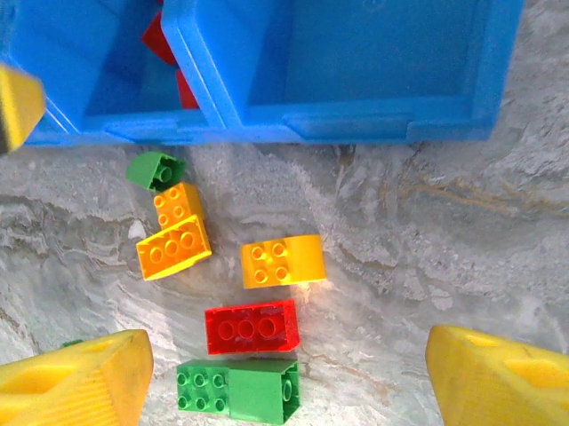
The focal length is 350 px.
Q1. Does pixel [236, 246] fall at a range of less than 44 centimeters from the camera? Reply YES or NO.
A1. YES.

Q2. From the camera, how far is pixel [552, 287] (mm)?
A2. I'd say 194 millimeters.

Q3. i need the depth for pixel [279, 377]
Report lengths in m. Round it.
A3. 0.22 meters.

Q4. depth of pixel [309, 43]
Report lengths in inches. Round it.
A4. It's about 11 inches away.

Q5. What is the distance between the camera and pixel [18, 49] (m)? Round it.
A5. It's about 0.23 meters away.

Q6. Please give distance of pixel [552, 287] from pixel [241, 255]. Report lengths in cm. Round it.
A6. I'd say 19 centimeters.

